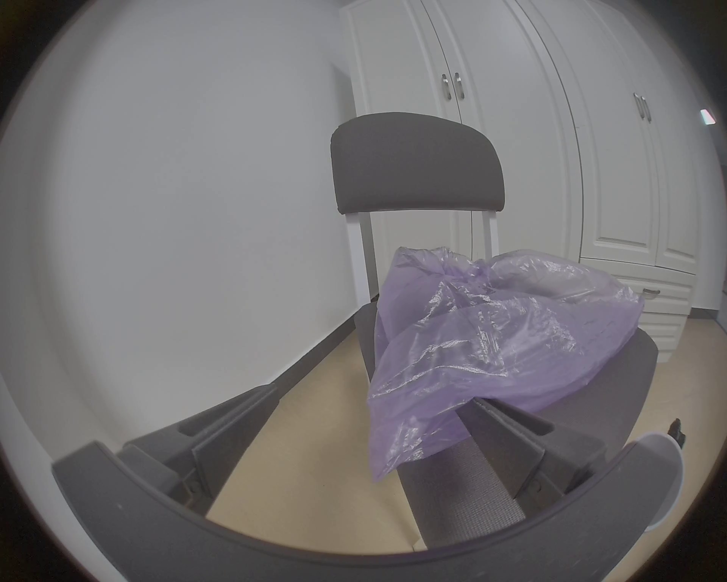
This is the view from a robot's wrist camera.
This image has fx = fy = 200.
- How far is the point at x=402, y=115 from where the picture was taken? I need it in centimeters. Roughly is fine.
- 30 centimeters, roughly.
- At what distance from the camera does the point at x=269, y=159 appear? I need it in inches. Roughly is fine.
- I'd say 23 inches.
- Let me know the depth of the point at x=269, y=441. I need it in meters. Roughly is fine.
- It's roughly 0.49 meters from the lens.
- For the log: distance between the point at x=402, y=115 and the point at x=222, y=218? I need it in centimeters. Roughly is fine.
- Best guess: 53 centimeters.
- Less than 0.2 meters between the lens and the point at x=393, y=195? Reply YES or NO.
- NO
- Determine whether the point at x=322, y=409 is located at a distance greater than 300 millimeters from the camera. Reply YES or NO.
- YES
